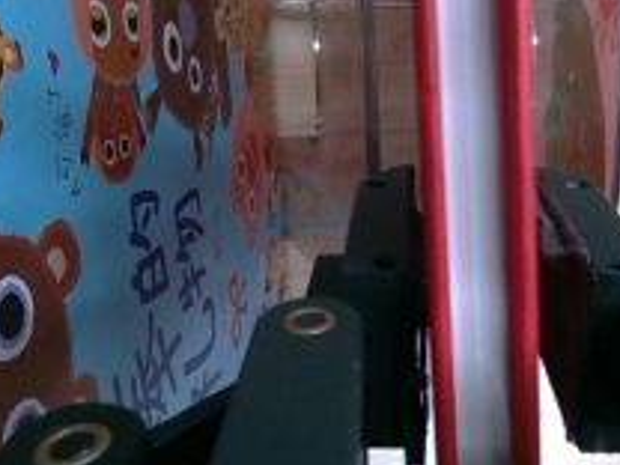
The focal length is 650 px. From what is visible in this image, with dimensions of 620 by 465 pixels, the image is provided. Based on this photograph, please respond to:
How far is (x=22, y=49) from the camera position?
0.324ft

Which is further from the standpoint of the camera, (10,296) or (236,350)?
(236,350)

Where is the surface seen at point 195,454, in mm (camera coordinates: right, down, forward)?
(-12, 24, 73)

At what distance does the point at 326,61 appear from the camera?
0.29 meters

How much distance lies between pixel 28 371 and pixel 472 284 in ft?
0.22

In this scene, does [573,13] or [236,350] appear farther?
[573,13]

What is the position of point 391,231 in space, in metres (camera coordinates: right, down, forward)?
(0.012, 0.000, 0.093)

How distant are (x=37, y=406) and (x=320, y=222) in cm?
19.4

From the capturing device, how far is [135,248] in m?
0.14

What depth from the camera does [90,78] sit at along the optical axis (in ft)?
0.39

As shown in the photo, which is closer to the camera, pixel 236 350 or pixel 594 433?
pixel 594 433

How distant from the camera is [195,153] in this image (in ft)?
0.57

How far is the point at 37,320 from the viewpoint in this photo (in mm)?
102

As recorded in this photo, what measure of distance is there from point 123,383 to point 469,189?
85mm

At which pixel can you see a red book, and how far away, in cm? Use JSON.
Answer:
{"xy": [472, 153], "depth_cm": 7.0}

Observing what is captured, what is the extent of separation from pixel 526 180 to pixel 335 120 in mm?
225

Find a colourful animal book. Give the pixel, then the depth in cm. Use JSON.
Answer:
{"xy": [1, 153], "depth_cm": 9.4}

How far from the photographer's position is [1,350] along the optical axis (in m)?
0.09

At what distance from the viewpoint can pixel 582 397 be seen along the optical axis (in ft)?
0.25
